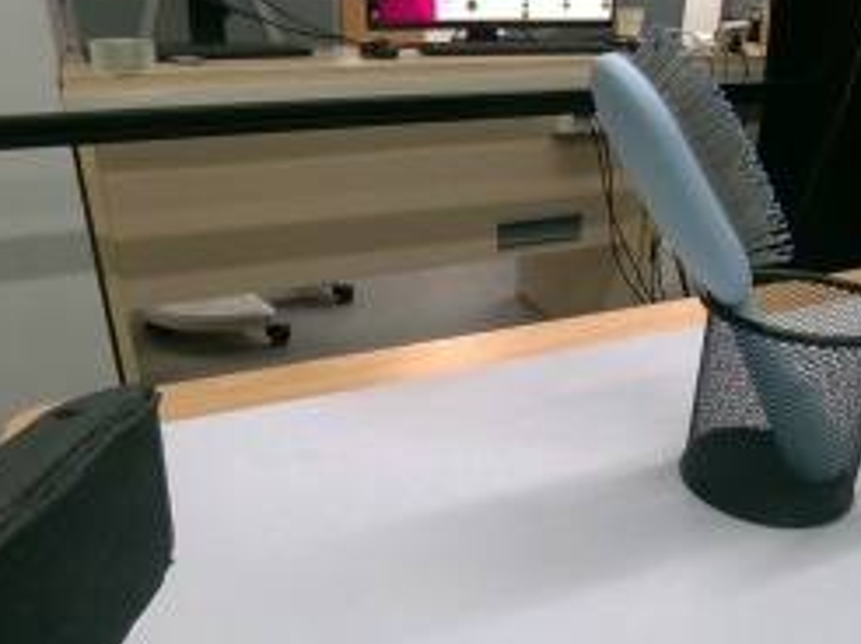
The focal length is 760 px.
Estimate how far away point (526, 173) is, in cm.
161.6
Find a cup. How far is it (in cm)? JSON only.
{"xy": [792, 372], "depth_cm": 31.8}
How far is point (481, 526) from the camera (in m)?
0.352
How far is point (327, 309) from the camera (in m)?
2.269
